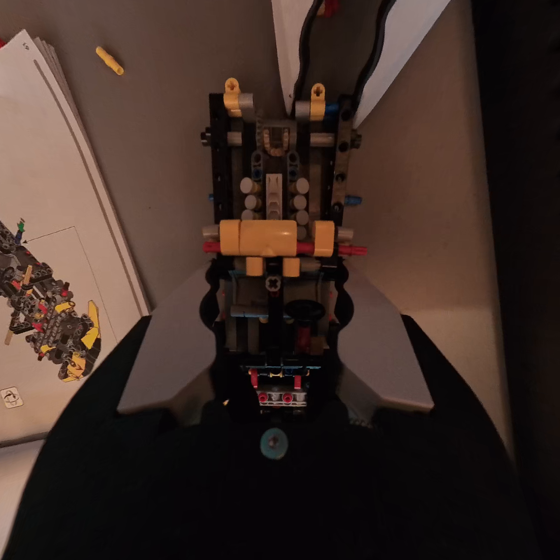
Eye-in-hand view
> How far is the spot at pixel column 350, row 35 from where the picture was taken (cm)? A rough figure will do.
The spot at pixel column 350, row 35 appears at a camera distance of 14 centimeters.
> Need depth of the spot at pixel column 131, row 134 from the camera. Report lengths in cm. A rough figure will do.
From where the picture was taken, the spot at pixel column 131, row 134 is about 16 centimeters away.
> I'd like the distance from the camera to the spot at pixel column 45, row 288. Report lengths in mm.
The range from the camera to the spot at pixel column 45, row 288 is 173 millimeters.
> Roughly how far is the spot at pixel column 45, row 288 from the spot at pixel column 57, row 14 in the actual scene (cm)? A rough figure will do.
Measured in 3D, the distance from the spot at pixel column 45, row 288 to the spot at pixel column 57, row 14 is 18 centimeters.
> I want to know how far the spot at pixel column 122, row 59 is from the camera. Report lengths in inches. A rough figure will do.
Seen from the camera, the spot at pixel column 122, row 59 lies at a depth of 6 inches.
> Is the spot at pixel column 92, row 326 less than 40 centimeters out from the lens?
Yes.
